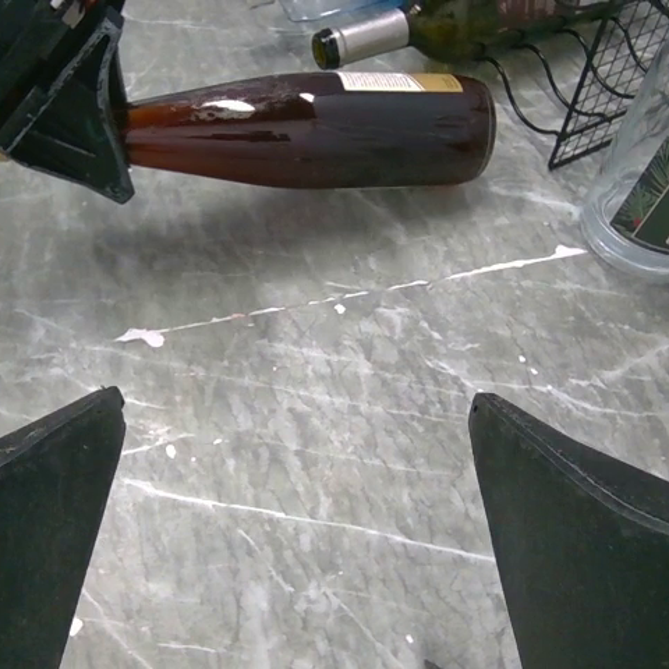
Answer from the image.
**Question:** To guide a person at the camera from the wine bottle seen at 450,28 to the dark brown bottle seen at 311,128, do I say go right or left?
(A) left (B) right
**Answer:** A

**Question:** Dragging the wine bottle seen at 450,28 to the right in the image: away from the centre or toward the centre?
(A) away from the centre (B) toward the centre
**Answer:** A

